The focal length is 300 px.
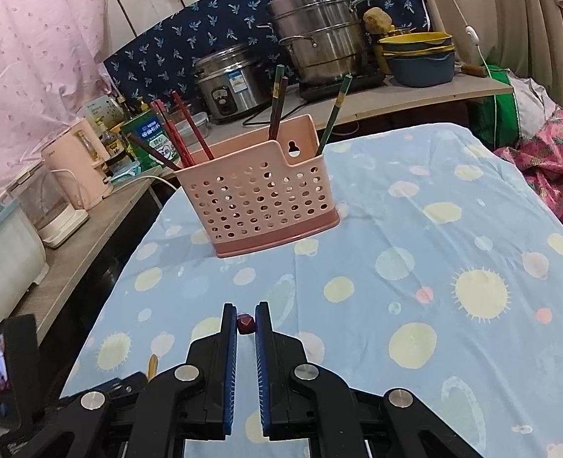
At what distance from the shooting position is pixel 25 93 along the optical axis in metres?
0.695

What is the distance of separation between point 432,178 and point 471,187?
0.068 m

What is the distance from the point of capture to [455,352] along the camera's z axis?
0.221 metres

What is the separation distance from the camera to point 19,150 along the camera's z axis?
680 millimetres

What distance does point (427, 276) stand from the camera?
297 mm

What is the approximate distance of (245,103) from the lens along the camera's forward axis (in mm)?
994

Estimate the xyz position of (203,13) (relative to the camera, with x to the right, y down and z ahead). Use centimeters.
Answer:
(-29.5, -90.7, 100.8)

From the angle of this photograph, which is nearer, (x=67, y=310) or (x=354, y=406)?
(x=354, y=406)

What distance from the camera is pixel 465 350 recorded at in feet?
0.719

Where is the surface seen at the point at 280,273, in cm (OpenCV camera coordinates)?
(-0.1, 5.5, 37.4)

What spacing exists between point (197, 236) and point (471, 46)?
122.0 cm

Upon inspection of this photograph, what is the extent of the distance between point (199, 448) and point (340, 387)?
0.230m

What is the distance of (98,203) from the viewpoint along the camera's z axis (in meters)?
0.773

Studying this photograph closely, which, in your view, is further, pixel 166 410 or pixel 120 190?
pixel 120 190

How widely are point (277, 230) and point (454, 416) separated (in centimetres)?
31.3

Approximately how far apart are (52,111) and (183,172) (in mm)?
956

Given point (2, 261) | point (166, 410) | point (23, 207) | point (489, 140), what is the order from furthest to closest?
1. point (489, 140)
2. point (23, 207)
3. point (2, 261)
4. point (166, 410)

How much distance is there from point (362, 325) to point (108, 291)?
688 mm

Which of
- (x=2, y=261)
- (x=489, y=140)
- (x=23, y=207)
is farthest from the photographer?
(x=489, y=140)

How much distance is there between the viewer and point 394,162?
50.7 cm

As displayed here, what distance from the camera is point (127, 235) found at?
0.831 m

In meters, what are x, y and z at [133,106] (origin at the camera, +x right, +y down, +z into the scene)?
(-0.706, -0.611, 1.273)

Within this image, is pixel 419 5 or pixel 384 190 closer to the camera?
pixel 384 190
